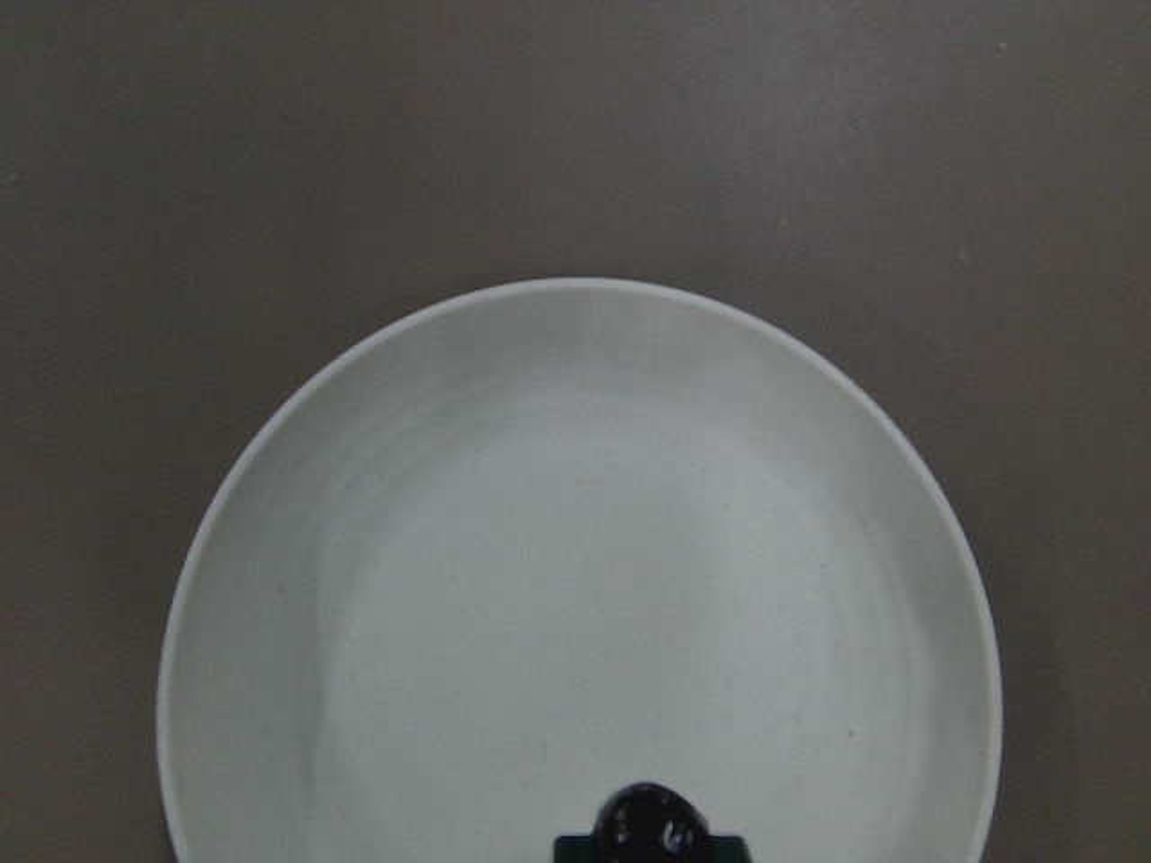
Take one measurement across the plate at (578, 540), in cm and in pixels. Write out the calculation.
True size ≈ 19.0 cm
Edge pixels: (184, 570), (975, 570)
Apparent size = 975 - 184 = 791 px
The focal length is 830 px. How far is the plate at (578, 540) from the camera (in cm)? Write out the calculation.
Depth = focal length * true size / apparent size = 830 * 19.0 / 791 = 19.9 cm
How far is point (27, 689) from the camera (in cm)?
22.1
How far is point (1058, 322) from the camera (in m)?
0.239
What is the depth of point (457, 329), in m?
0.217
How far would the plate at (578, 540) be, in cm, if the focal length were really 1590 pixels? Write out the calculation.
Depth = focal length * true size / apparent size = 1590 * 19.0 / 791 = 38.2 cm
